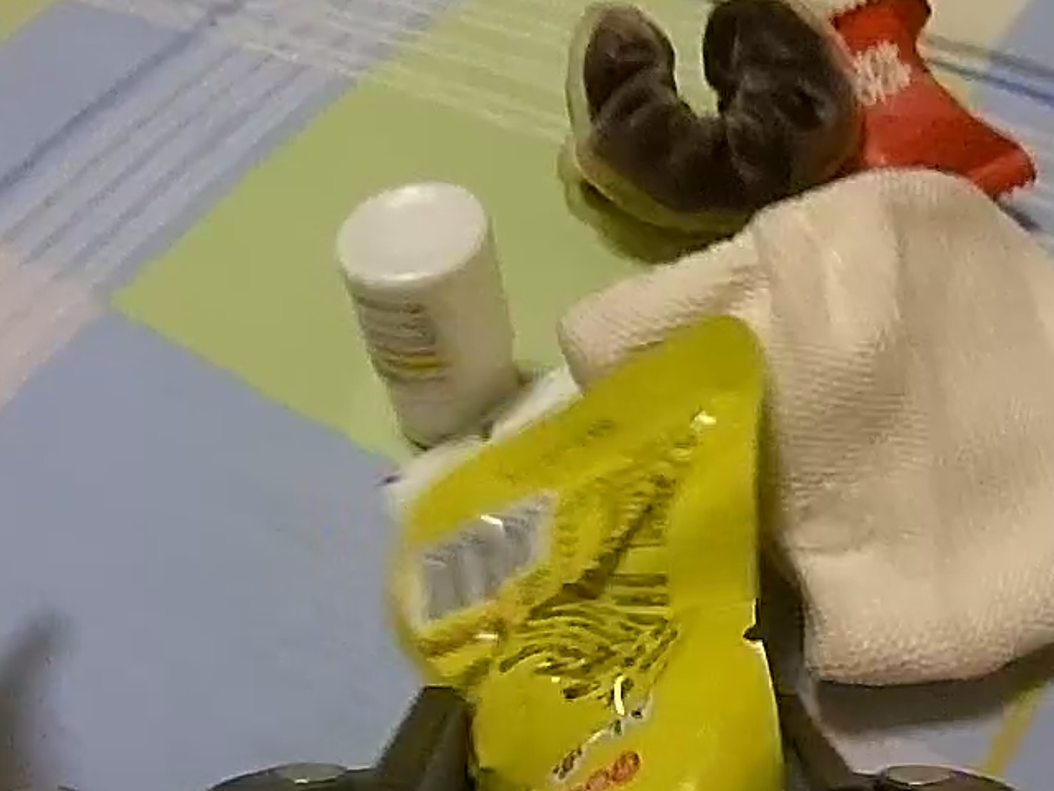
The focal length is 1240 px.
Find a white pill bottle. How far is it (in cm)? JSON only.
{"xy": [432, 310], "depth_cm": 20.3}
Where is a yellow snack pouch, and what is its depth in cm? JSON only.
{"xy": [593, 605], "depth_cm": 14.1}
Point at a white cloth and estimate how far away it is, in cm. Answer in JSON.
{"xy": [941, 440], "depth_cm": 18.2}
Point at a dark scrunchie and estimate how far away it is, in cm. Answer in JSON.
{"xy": [685, 126], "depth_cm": 24.5}
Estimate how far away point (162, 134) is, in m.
0.32
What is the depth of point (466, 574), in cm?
16.1
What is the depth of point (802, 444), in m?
0.18
